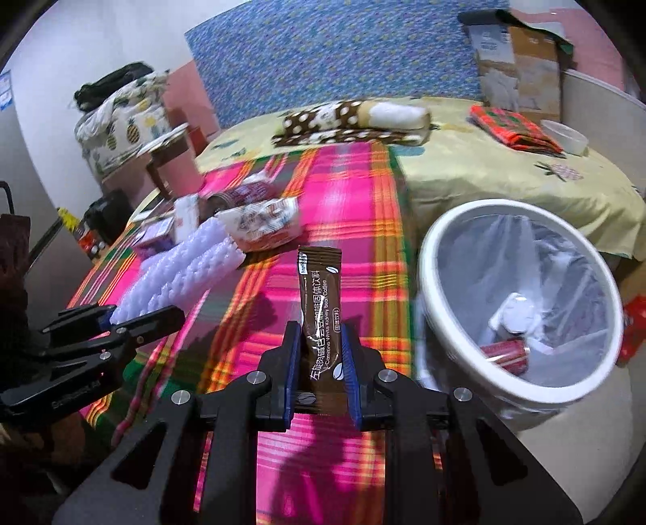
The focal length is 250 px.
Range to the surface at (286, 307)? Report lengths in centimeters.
20.8 centimeters
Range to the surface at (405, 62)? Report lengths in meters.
0.914 meters
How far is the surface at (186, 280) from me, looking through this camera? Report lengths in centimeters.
14.8 centimeters
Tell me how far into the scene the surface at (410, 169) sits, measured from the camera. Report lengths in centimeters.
49.1 centimeters
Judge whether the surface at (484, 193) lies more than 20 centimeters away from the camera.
yep
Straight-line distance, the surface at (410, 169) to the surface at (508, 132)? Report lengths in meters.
0.419 meters
